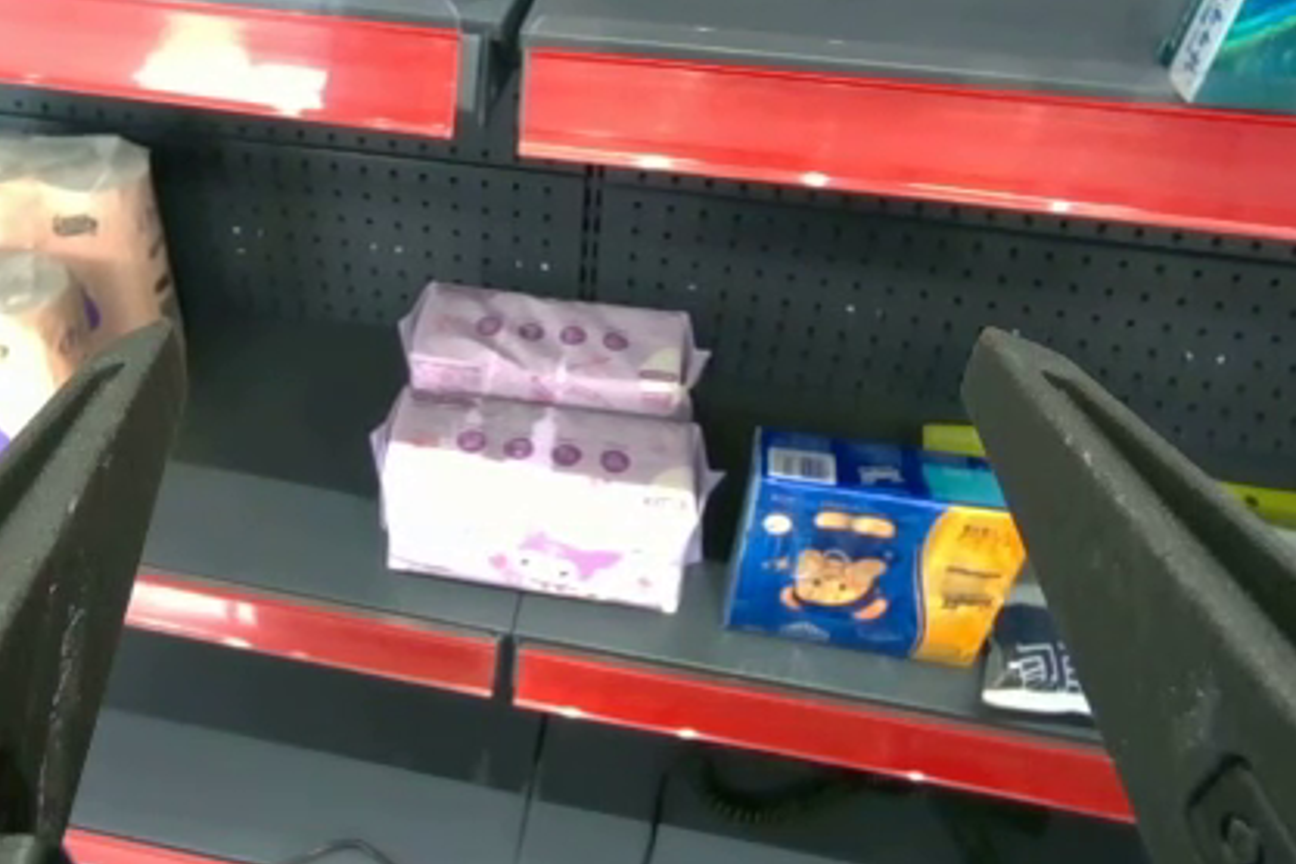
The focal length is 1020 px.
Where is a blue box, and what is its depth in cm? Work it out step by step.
Pixel: (871, 551)
Endpoints: (738, 522), (1016, 572)
Apparent size = √((1016 - 738)² + (572 - 522)²) = 282 px
Actual size ≈ 16.5 cm
Depth = focal length · actual size / apparent size = 1020 · 16.5 / 282 = 59.7 cm
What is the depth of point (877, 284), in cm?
76.1
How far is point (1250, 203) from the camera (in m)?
0.36
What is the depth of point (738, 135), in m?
0.39
